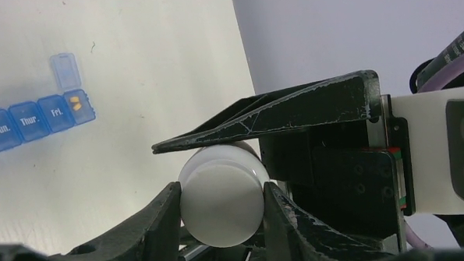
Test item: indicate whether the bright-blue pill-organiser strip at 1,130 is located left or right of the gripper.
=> Left
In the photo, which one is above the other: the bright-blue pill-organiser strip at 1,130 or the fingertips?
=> The bright-blue pill-organiser strip at 1,130
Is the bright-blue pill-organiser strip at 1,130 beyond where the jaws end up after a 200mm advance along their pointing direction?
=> No
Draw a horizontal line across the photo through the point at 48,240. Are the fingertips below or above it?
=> Above
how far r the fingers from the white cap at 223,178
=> About 13mm
